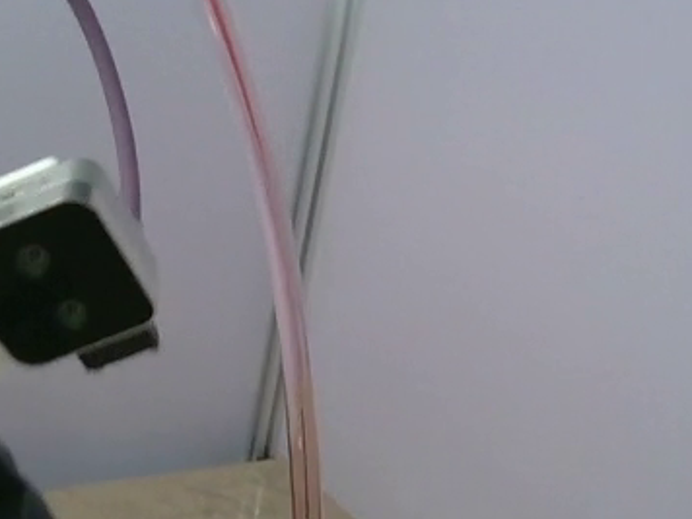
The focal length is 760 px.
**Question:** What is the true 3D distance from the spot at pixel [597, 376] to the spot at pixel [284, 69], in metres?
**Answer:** 0.48

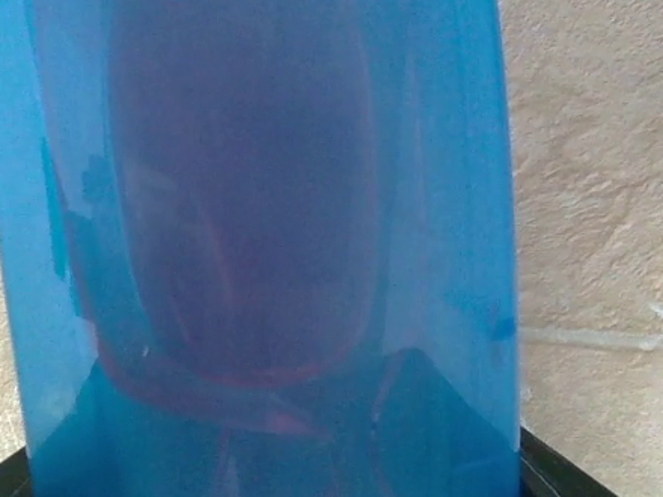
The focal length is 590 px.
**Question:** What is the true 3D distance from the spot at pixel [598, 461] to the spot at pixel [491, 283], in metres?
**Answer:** 0.04

